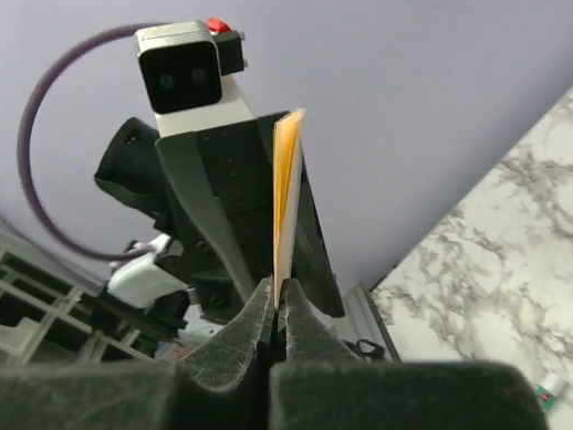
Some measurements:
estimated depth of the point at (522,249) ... 613mm
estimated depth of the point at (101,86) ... 697mm
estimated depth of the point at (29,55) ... 672mm
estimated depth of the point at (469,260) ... 689mm
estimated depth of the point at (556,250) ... 565mm
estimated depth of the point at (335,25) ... 707mm
